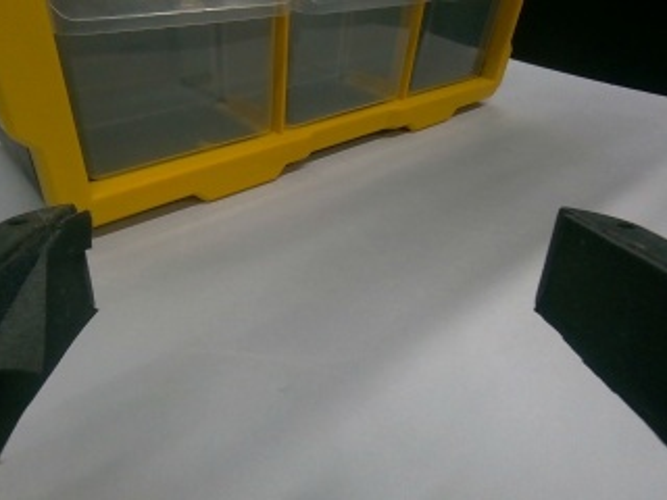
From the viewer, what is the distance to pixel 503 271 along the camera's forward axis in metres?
0.234

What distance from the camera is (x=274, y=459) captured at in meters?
0.139

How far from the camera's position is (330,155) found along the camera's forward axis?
32.2 cm

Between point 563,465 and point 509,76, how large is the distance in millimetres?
489

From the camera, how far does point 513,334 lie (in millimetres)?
198

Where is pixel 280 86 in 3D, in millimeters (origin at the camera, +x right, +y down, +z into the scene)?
(-31, -95, 260)

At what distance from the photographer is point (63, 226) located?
0.077 m

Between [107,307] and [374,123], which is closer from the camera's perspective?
[107,307]

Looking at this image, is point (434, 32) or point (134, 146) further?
point (434, 32)

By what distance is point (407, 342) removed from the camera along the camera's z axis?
187mm

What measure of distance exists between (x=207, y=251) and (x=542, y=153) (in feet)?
0.902

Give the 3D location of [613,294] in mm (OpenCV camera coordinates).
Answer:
(48, 8, 82)

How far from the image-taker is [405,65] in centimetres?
33.6

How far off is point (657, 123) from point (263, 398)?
0.469 m

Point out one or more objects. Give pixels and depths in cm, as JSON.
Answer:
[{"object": "organizer", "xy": [194, 178], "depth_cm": 23.7}]

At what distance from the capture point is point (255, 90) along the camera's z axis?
0.251 metres

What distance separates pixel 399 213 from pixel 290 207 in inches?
2.49

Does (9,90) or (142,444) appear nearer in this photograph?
(142,444)
